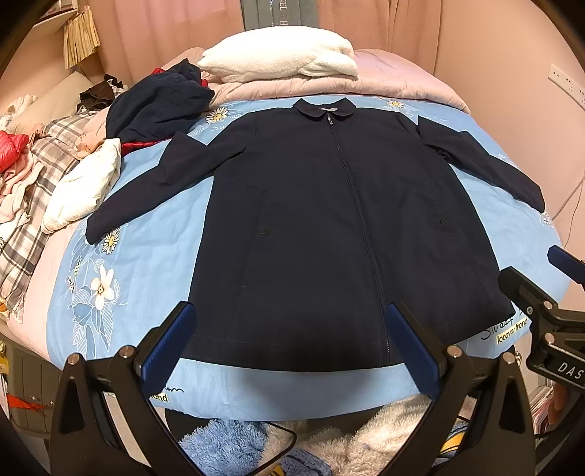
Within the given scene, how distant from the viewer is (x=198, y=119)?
53.4 centimetres

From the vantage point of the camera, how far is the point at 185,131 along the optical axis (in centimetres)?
50.8

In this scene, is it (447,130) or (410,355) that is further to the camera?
(447,130)

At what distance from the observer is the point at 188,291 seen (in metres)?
0.274

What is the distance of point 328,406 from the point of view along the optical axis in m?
0.196

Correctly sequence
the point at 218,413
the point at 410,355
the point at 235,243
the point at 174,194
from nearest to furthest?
the point at 410,355, the point at 218,413, the point at 235,243, the point at 174,194

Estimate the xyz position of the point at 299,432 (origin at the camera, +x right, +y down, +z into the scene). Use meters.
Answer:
(0.012, 0.319, 0.272)

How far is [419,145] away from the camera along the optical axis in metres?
0.392

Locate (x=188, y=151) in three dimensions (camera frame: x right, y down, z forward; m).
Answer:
(-0.209, -0.180, 0.393)

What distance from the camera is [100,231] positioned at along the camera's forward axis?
1.055ft

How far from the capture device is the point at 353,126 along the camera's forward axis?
0.450 m

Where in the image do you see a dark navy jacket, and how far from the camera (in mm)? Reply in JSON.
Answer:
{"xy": [329, 227], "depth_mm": 303}

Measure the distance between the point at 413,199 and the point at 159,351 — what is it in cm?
36.6

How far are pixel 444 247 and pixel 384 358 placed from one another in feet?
0.582

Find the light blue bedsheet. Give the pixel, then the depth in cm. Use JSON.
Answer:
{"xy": [146, 264], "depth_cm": 29.9}

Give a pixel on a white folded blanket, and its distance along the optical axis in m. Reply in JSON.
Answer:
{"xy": [281, 55], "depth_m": 0.493}

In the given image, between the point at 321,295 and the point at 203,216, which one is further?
the point at 203,216

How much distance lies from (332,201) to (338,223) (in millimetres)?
42

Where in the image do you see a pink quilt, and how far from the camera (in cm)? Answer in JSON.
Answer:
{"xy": [395, 77], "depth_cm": 57.8}

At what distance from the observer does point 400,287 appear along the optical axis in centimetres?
24.7

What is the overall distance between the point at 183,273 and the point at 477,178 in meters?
0.581
